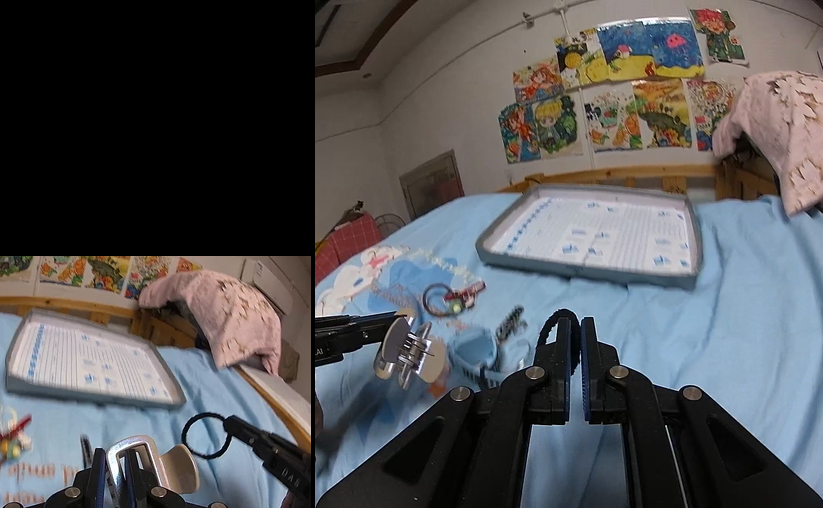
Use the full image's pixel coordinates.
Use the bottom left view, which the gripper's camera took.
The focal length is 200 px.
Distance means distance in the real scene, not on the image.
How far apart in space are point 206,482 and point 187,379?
27.1cm

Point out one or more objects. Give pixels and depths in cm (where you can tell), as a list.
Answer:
- black hair tie (206, 435)
- tray (91, 362): 38.9 cm

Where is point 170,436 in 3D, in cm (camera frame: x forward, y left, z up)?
(31.7, -2.5, -8.8)

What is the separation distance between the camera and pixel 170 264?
45.86 inches

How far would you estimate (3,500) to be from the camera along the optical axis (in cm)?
11.3

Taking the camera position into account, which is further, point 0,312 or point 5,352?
point 0,312

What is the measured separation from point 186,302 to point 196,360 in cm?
28.3

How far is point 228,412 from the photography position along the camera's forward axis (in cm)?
41.3

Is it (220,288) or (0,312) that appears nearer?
(220,288)

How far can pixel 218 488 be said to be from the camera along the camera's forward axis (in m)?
0.26

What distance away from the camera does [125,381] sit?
400mm

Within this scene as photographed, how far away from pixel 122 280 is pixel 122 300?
0.13 meters

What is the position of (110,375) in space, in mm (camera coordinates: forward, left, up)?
(391, 90, 15)

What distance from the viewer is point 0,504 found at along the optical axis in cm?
10.7

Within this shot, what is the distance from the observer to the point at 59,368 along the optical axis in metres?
0.32

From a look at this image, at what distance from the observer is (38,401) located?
0.26m

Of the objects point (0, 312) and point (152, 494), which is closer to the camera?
point (152, 494)

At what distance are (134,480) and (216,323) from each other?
0.65 metres
